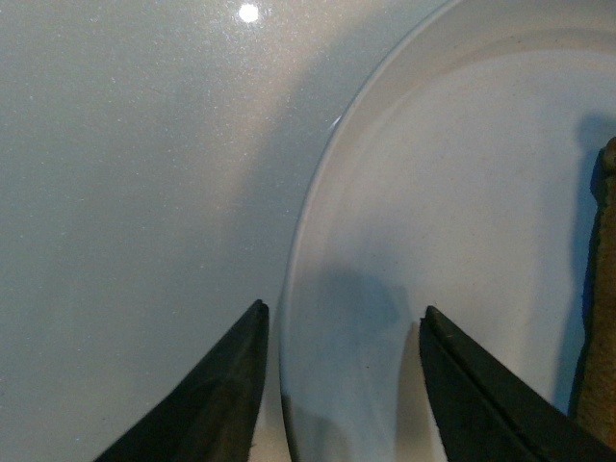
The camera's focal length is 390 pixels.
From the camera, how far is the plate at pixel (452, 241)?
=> 110 mm.
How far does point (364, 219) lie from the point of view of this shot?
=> 105 mm.
